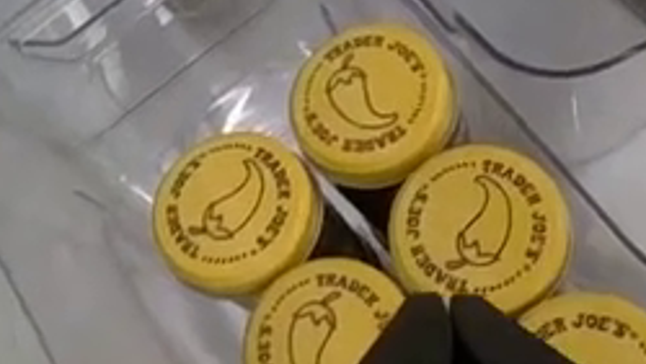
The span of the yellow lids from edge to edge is 50 mm.
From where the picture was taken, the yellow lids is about 250 mm away.
